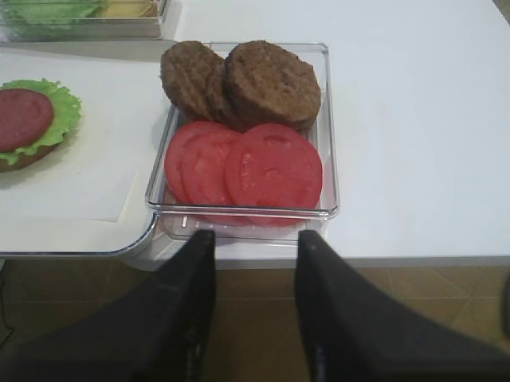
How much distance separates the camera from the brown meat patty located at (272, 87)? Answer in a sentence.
The brown meat patty located at (272, 87) sits 32.7 cm from the camera.
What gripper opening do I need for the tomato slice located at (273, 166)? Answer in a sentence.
For the tomato slice located at (273, 166), the width is 7.8 cm.
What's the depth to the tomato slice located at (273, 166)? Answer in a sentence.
From where the picture was taken, the tomato slice located at (273, 166) is about 30.2 cm away.
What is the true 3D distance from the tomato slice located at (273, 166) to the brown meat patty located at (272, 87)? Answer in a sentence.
The distance separating the tomato slice located at (273, 166) and the brown meat patty located at (272, 87) is roughly 7.2 cm.
